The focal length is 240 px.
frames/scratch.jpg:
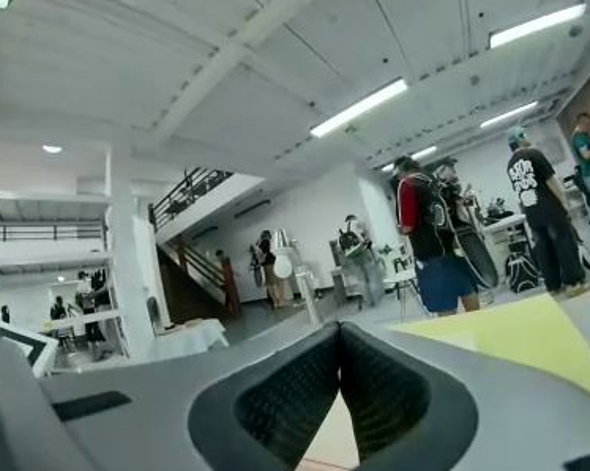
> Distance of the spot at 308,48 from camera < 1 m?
no
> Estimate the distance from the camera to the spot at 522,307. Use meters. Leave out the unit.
0.43
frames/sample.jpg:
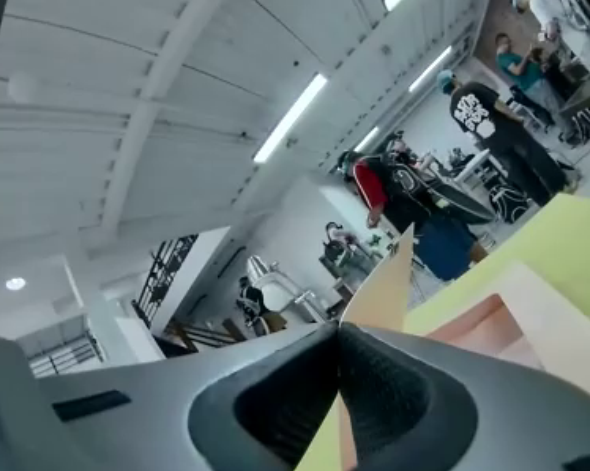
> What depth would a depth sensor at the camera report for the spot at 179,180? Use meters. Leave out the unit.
2.75
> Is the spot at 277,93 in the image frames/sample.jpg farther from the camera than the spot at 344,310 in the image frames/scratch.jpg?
no
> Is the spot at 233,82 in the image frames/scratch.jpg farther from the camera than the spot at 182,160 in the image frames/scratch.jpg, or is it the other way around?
spot at 182,160 in the image frames/scratch.jpg
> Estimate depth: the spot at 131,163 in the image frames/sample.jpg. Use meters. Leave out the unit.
1.87
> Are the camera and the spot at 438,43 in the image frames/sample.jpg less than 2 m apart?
no
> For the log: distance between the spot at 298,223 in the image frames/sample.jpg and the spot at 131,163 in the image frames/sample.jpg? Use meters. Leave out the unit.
3.39
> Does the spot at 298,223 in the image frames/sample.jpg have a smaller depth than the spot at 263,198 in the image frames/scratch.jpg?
yes
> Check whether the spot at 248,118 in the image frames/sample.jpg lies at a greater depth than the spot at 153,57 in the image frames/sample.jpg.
yes
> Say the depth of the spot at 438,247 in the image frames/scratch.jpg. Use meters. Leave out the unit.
1.39
